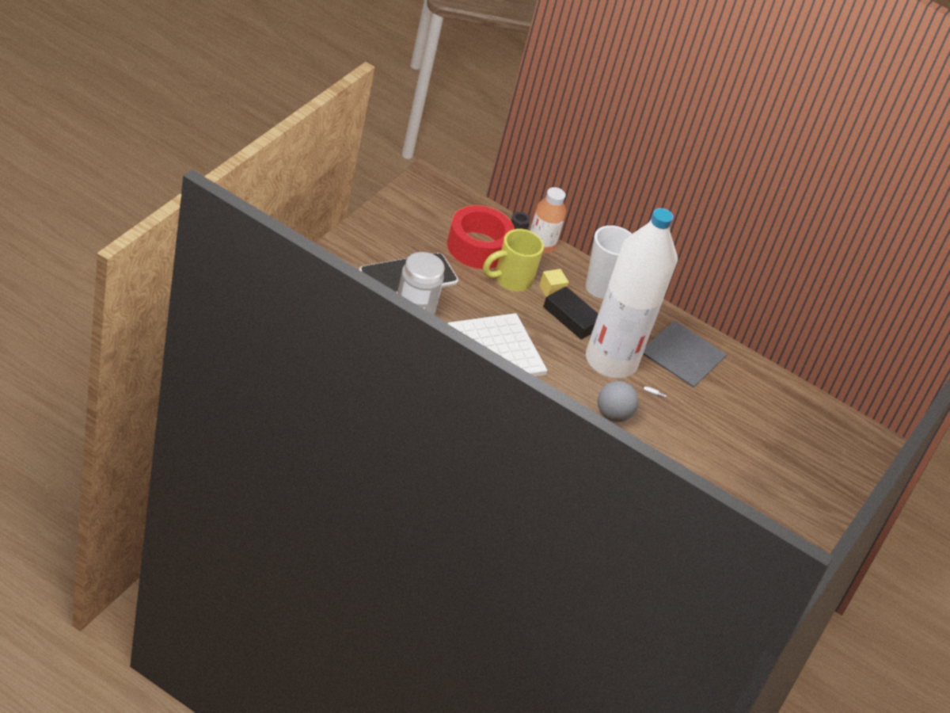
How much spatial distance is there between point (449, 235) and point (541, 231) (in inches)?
6.16

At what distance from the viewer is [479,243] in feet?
9.818

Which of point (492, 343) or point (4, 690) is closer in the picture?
point (492, 343)

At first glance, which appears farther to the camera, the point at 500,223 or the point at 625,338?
the point at 500,223

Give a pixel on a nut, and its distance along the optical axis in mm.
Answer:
[520, 220], 3128 mm

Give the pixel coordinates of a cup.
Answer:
[604,258]

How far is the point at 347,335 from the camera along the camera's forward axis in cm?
248.2

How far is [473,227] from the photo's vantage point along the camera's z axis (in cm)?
307.5

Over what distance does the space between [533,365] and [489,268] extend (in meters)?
0.242

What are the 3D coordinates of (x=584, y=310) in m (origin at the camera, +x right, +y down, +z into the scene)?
(0.180, -0.075, 2.960)

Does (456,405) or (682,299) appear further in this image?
(682,299)

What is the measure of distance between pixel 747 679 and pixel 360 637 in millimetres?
703

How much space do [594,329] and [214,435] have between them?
62.4cm

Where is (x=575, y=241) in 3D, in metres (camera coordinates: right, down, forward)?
(0.199, -0.229, 3.587)

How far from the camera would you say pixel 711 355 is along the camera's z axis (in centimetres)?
297.8

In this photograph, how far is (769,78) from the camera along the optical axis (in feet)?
10.299

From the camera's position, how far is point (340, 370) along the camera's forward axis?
2529 millimetres

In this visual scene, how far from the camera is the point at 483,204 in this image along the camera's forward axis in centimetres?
314.1

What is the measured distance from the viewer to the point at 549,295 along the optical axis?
9.747ft
